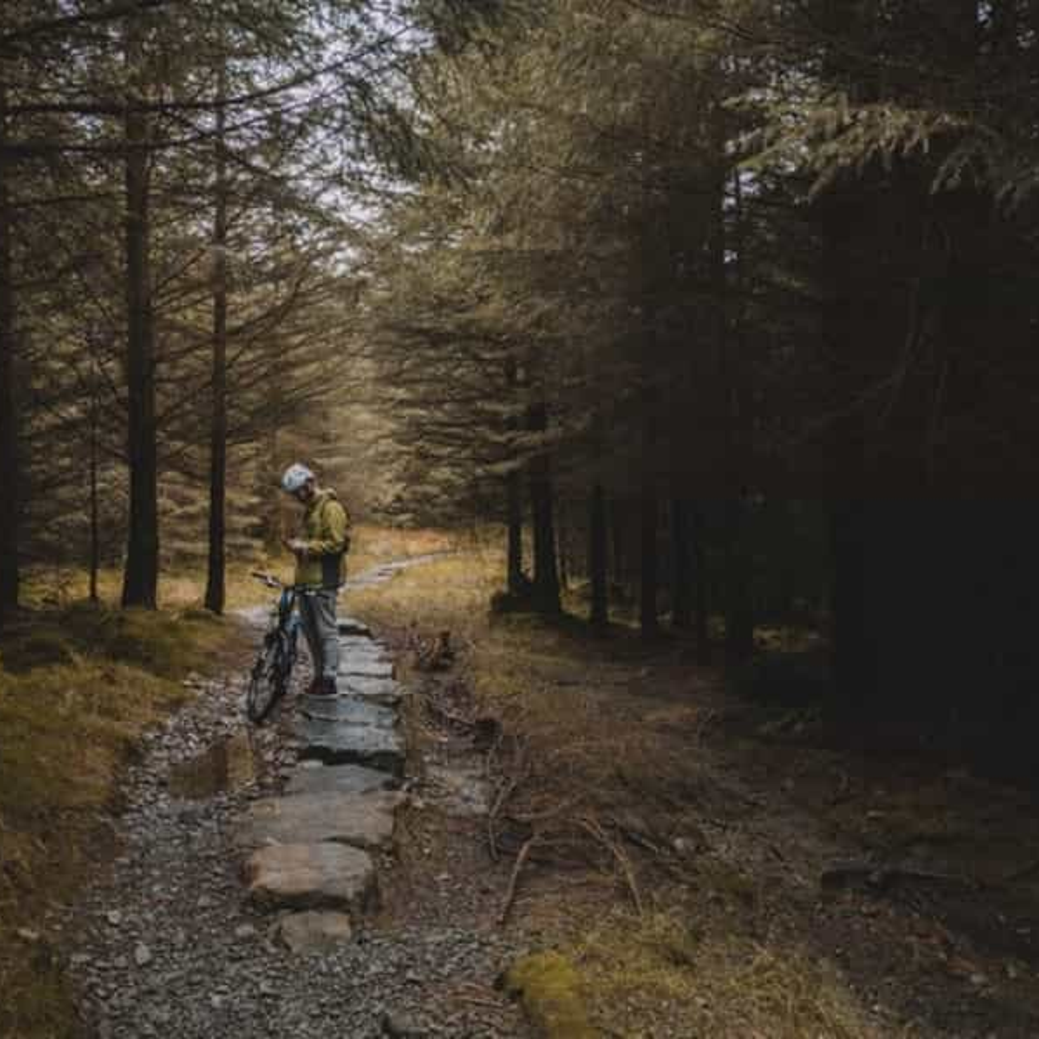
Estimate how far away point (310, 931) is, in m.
4.285
